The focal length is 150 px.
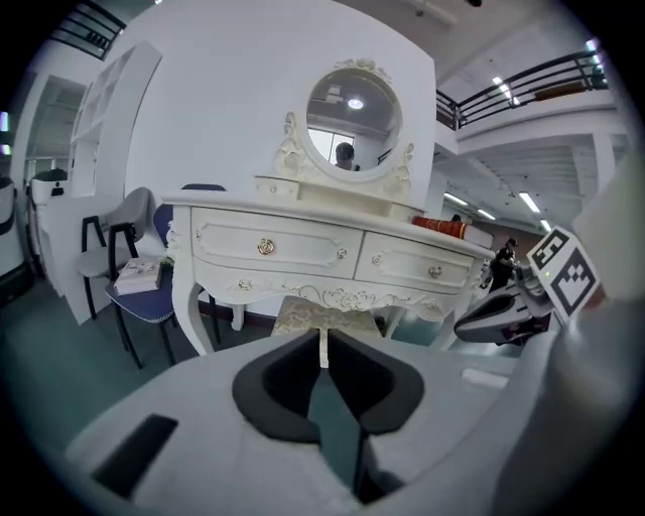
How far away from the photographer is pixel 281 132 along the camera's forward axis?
55.9 centimetres

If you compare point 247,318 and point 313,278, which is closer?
point 313,278

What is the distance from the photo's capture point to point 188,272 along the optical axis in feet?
1.039

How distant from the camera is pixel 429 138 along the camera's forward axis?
0.613 metres

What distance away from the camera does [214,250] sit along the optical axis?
290 millimetres

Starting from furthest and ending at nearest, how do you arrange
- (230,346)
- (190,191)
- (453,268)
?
(230,346) > (453,268) > (190,191)

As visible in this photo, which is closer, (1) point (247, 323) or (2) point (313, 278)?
(2) point (313, 278)

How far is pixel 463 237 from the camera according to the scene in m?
0.338

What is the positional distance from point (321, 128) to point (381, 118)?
313 millimetres

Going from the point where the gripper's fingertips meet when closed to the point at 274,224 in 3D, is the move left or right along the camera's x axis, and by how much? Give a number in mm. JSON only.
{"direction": "left", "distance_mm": 105}

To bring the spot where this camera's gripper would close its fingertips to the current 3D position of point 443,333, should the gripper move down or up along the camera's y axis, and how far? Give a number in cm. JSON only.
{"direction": "down", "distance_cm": 24.8}

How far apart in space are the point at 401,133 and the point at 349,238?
27.56 inches

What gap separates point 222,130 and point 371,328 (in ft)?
3.549

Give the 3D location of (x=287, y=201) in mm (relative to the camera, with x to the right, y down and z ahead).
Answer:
(-69, -104, 282)

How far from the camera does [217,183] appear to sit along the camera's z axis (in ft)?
2.028

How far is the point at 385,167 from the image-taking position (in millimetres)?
631

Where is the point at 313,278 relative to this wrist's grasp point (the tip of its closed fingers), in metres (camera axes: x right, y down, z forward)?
(-0.030, 0.002, 0.237)

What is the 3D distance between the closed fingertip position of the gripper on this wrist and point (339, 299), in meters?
0.264

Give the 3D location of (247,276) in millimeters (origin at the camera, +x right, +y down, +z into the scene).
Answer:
(-170, 50, 317)

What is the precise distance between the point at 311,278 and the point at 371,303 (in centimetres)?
17.1

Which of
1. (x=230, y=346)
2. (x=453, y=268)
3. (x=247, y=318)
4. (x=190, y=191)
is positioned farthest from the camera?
(x=247, y=318)

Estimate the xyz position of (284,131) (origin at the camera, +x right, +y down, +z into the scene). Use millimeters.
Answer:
(-171, -548, 556)

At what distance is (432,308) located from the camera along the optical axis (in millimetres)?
379

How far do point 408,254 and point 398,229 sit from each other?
7.4 centimetres

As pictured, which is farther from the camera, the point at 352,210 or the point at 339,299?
the point at 352,210

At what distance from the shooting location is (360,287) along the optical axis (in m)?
0.364

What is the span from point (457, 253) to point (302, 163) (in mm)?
659
